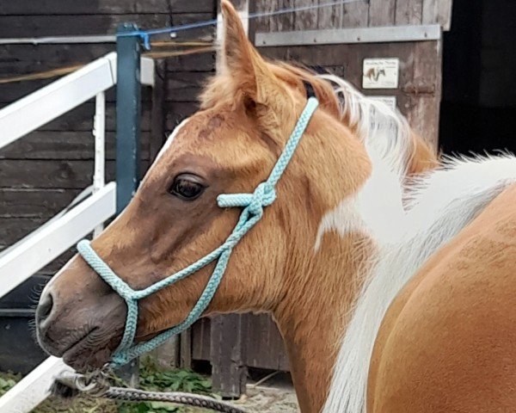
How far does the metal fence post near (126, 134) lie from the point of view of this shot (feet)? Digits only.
13.3

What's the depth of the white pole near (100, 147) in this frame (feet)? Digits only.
12.9

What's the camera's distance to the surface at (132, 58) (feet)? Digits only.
13.2

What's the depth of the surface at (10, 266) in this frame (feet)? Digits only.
11.7

